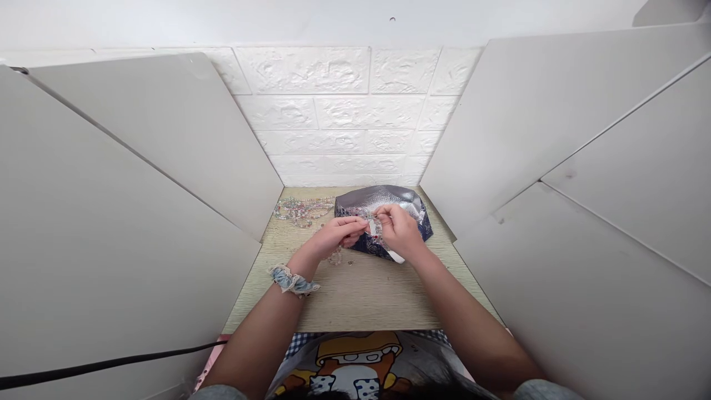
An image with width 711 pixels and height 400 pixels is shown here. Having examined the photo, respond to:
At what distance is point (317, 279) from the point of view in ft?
1.02

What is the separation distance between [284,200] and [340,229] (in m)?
0.26

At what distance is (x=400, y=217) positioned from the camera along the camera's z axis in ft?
0.85

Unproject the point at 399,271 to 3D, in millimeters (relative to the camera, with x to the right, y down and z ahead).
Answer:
(85, 171, 325)

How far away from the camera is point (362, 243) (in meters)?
0.34

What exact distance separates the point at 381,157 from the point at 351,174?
0.10 meters

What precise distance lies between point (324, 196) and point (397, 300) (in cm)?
33.7

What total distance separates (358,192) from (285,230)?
0.654 feet

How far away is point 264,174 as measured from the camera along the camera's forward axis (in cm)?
66.0

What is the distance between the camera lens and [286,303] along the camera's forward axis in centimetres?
23.2

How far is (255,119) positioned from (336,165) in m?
0.20

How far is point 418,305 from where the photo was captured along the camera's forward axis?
0.28m

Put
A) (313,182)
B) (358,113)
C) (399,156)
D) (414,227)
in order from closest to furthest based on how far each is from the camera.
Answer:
(414,227), (358,113), (399,156), (313,182)

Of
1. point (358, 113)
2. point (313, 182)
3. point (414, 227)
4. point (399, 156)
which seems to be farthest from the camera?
point (313, 182)

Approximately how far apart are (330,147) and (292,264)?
1.038ft

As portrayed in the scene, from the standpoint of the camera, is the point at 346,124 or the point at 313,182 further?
the point at 313,182

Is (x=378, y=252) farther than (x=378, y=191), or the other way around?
(x=378, y=191)

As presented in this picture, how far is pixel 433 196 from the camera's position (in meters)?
0.42

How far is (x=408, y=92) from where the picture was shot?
11.82 inches

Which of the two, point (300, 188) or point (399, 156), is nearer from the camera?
point (399, 156)

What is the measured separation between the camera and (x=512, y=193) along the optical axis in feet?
0.76

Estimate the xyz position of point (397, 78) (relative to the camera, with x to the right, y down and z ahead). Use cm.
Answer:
(7.1, -26.0, 28.5)

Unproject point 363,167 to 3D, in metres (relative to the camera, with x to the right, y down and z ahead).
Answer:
(0.027, -0.112, 0.453)
